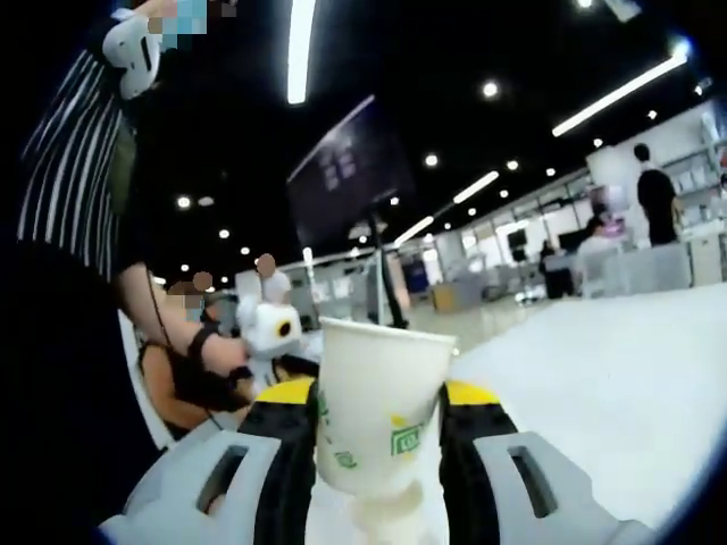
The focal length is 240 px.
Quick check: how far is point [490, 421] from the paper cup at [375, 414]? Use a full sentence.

The real-world distance between point [490, 421] and the paper cup at [375, 414] is approximately 44 millimeters.

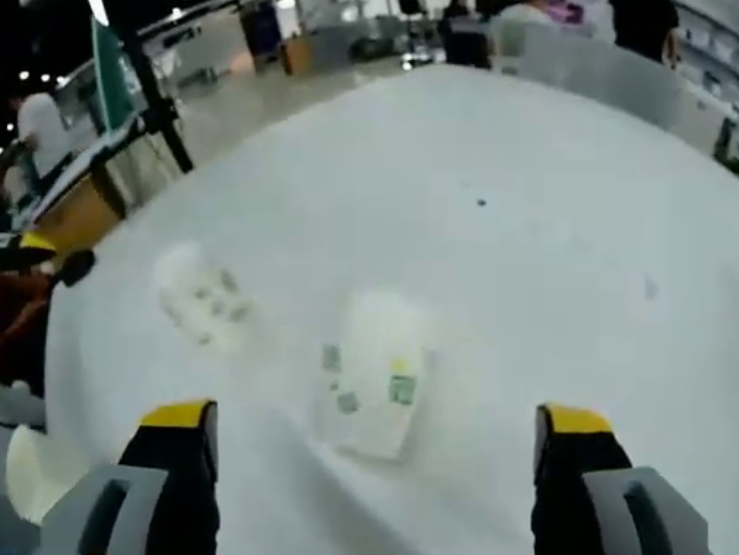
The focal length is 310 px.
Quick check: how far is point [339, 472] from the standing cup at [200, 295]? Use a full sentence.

The real-world distance between point [339, 472] and the standing cup at [200, 295] is approximately 154 millimeters.

